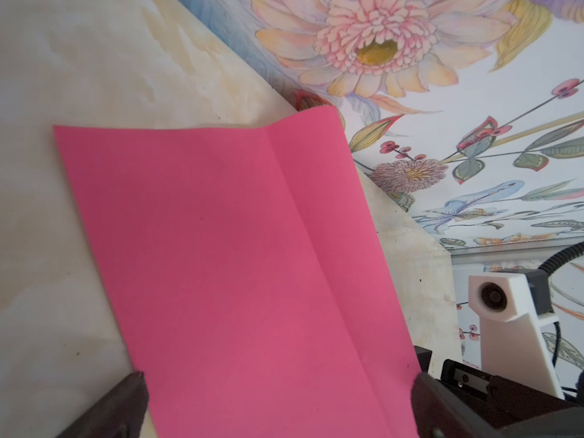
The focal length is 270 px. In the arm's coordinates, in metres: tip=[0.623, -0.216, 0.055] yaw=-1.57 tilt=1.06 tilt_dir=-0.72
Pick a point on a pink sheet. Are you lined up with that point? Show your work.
Pink sheet: pixel (227, 219)
Going straight down, the gripper lands at: (217, 375)
Gap right in the image: about 0.002 m
Gap up in the image: about 0.067 m
Image right, in the arm's axes = (cos(yaw), sin(yaw)) = (cos(-1.57), sin(-1.57)) = (0.001, -1.000)
Image up, in the arm's axes = (-sin(yaw), cos(yaw)) = (1.000, 0.001)
Move = gap right * image right + gap up * image up = 0.002 * (0.001, -1.000) + 0.067 * (1.000, 0.001) = (0.067, -0.002) m
Target = tip + move = (0.623, -0.216) + (0.067, -0.002) = (0.690, -0.218) m
Distance to move = sqrt(0.067^2 + (-0.002)^2) = 0.067 m
Lined up (within 0.02 m)? 0.067 >= 0.02, so no
